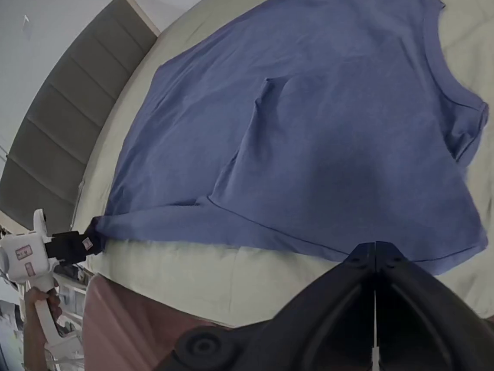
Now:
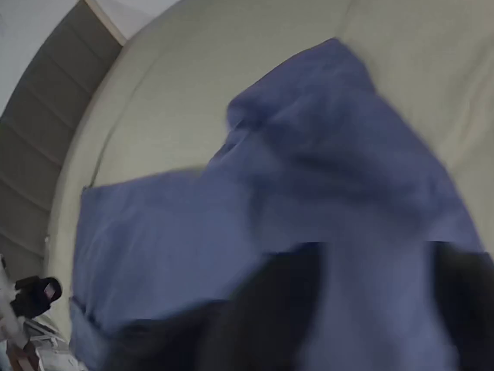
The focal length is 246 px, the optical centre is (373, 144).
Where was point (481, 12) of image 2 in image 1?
out of view
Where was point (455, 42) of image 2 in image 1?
out of view
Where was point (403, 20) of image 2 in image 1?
out of view
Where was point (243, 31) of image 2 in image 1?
out of view
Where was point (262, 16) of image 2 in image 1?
out of view
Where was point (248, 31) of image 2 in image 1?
out of view
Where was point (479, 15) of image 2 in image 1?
out of view
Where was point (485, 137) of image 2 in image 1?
out of view
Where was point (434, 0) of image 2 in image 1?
out of view
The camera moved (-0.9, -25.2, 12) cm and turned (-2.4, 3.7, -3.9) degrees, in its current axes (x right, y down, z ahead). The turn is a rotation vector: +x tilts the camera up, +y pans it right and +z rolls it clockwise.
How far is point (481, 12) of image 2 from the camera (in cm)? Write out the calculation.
In image 1: out of view, so can't triangulate
Depth by eye ~ 27.6 cm
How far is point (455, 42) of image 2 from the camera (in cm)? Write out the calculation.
In image 1: out of view, so can't triangulate
Depth by eye ~ 25.3 cm
